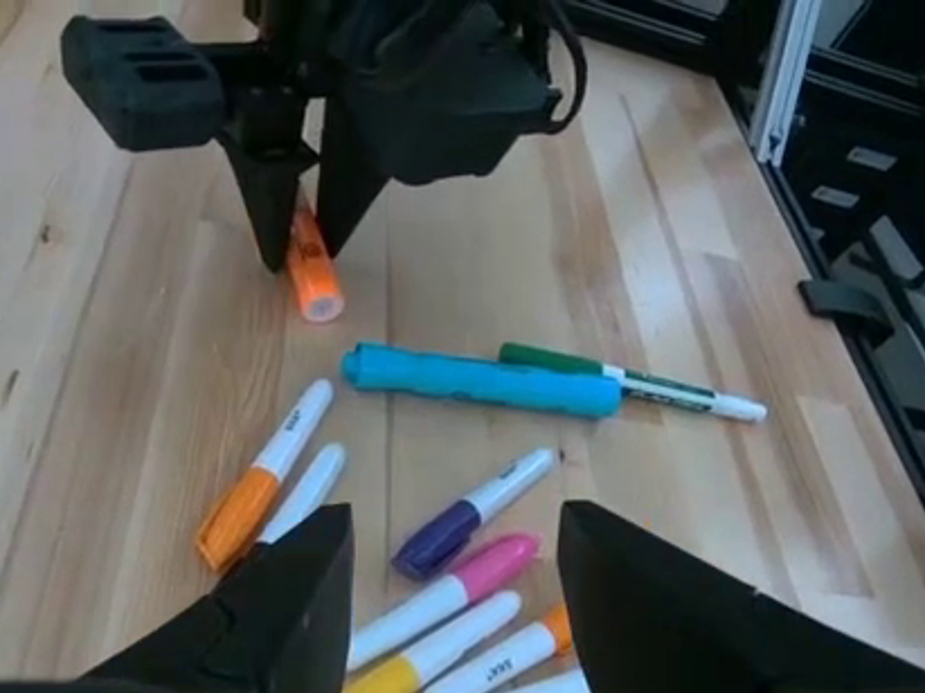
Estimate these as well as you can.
Q: If the pale green marker at (653, 390) tows the orange marker at (223, 538) behind it, which way is the pair heading in the image, left or right? Format: JSON
A: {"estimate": "right"}
Q: To tow the pale green marker at (653, 390) toward the nearer side edge of the picture, do you pull it right? Format: JSON
A: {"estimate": "yes"}
